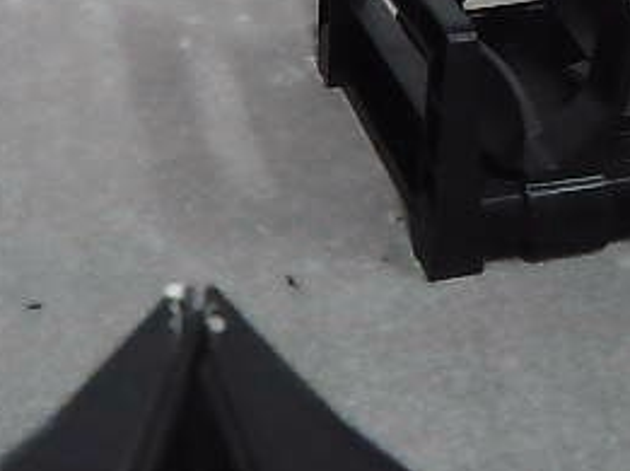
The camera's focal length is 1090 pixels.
> Range to the spot at pixel (568, 264)? Report lengths in cm.
32 centimeters
> Range to the spot at pixel (517, 102)? Report lengths in cm.
33 centimeters
> Range to the spot at pixel (220, 368)? Report lengths in cm.
11 centimeters
> Range to the spot at pixel (172, 88)? Report lengths in cm.
39 centimeters
